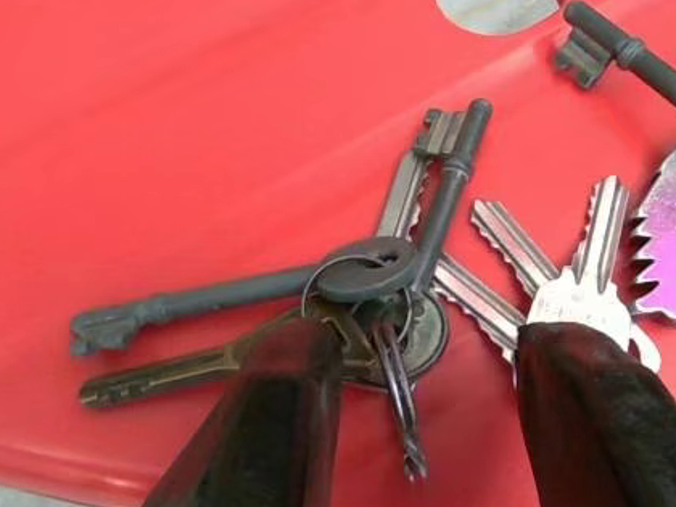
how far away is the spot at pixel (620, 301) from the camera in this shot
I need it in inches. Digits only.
4.7
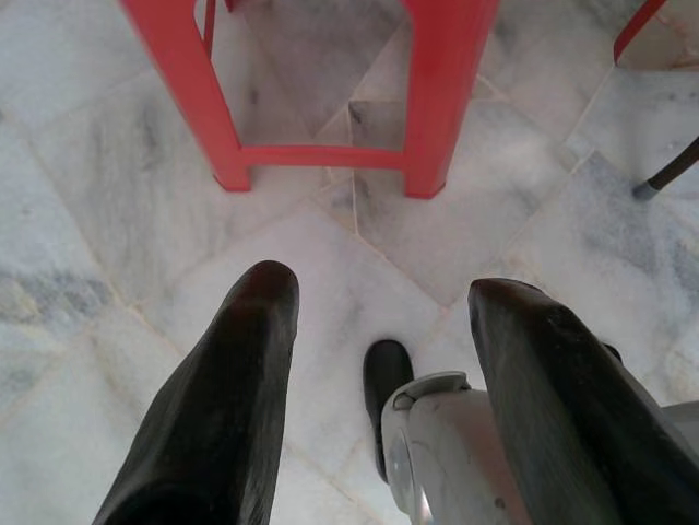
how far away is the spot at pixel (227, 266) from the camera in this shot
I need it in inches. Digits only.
25.8
